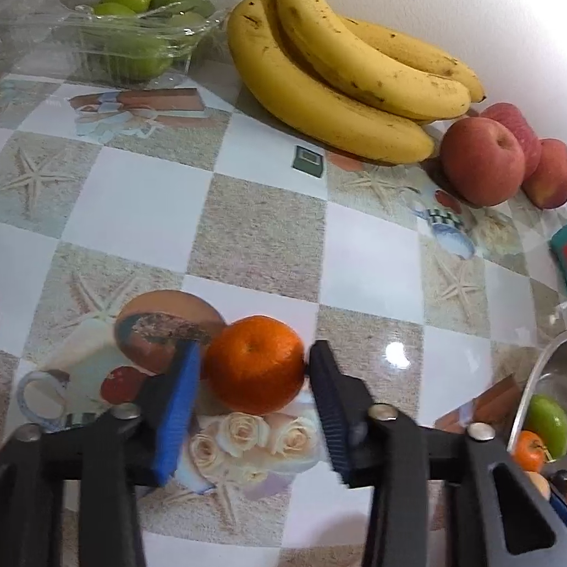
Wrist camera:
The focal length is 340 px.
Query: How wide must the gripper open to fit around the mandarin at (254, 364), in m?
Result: 0.039 metres.
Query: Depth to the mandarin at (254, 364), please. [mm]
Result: 117 millimetres.
